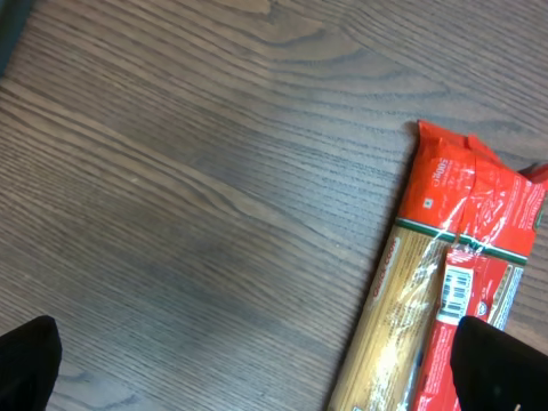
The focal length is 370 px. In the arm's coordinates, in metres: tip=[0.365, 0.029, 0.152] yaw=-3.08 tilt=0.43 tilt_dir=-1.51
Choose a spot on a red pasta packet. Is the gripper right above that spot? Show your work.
Red pasta packet: pixel (498, 194)
Going straight down, the gripper lands at: (248, 250)
Gap right in the picture ≈ 0.145 m
Gap up in the picture ≈ 0.039 m
Picture right, in the arm's axes = (cos(yaw), sin(yaw)) = (cos(-3.08), sin(-3.08)) = (-0.998, -0.062)
Picture up, in the arm's axes = (-sin(yaw), cos(yaw)) = (0.062, -0.998)
Move = gap right · picture right + gap up · picture up = 0.145 · (-0.998, -0.062) + 0.039 · (0.062, -0.998) = (-0.142, -0.048) m
New position = tip + move = (0.365, 0.029) + (-0.142, -0.048) = (0.223, -0.019) m
Length of the move = √((-0.142)² + (-0.048)²) = 0.150 m
Lined up (within 0.02 m)? 0.150 ≥ 0.02, so no
